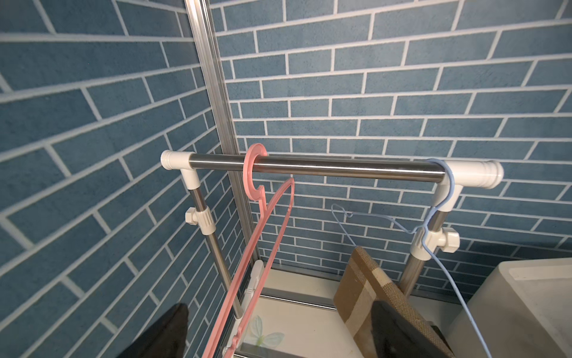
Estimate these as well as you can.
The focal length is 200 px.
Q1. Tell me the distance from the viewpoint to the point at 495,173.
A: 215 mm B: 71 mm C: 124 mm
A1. A

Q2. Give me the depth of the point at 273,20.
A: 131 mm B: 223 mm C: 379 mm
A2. C

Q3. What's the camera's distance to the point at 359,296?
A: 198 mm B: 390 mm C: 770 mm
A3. B

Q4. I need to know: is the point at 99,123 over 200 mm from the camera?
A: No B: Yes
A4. B

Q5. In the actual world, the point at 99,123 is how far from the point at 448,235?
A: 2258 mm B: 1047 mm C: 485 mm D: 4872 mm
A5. C

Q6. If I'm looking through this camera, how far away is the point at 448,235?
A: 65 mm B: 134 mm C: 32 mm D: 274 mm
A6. D

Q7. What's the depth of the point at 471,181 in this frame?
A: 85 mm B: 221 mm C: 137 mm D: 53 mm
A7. B

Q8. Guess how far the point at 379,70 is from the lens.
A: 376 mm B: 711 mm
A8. A

